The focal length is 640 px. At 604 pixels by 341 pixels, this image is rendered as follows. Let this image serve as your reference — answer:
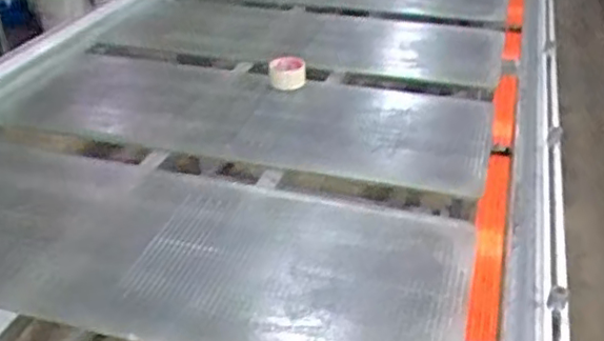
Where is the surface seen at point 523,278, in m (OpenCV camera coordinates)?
(0.340, 0.165, 0.982)

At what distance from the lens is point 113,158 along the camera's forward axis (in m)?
1.319

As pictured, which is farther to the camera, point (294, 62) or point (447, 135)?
point (294, 62)

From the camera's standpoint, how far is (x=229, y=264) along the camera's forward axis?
1.017 meters

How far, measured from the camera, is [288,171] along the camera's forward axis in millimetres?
1332

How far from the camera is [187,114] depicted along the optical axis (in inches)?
57.56

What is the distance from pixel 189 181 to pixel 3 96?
19.92 inches

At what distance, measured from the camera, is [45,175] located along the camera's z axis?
1210 millimetres

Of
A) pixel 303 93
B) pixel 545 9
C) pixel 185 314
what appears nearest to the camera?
pixel 185 314

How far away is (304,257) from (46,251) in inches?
16.03

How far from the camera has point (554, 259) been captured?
0.981m

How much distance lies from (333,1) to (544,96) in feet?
2.639

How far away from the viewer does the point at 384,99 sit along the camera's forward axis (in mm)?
1553

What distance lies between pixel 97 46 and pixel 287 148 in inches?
34.07

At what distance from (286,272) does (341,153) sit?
15.29 inches

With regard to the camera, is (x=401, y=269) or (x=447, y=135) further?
(x=447, y=135)

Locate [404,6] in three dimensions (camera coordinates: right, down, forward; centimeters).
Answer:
(36.2, -57.7, 226.7)

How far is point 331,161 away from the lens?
4.295 ft

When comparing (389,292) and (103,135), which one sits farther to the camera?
(103,135)

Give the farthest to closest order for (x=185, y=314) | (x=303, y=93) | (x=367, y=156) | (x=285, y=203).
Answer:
1. (x=303, y=93)
2. (x=367, y=156)
3. (x=285, y=203)
4. (x=185, y=314)

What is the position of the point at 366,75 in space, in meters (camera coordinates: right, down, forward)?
(0.176, -0.259, 1.751)

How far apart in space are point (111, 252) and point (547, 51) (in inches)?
49.90

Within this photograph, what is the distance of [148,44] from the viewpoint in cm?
172.5
